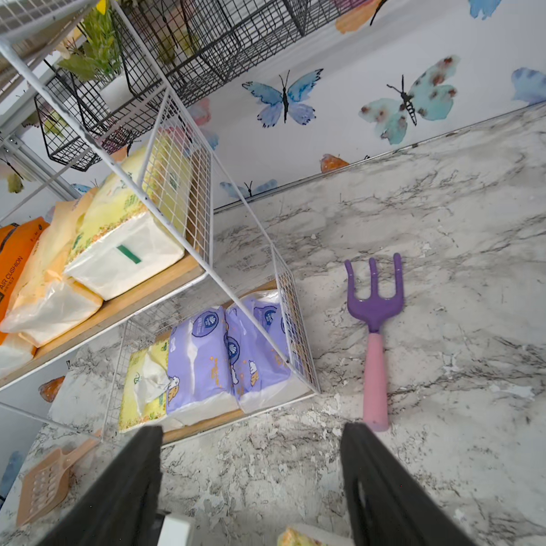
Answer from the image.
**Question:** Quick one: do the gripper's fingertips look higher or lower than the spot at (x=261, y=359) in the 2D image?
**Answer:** lower

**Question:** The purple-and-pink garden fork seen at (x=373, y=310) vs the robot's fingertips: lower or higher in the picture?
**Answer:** higher

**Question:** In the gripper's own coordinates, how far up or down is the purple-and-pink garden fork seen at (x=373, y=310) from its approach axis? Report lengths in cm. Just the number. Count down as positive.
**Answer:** 13.5

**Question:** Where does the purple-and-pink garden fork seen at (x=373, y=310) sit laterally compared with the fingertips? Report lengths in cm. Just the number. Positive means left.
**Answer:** -16.9

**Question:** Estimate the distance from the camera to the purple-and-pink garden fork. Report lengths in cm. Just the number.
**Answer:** 40.4

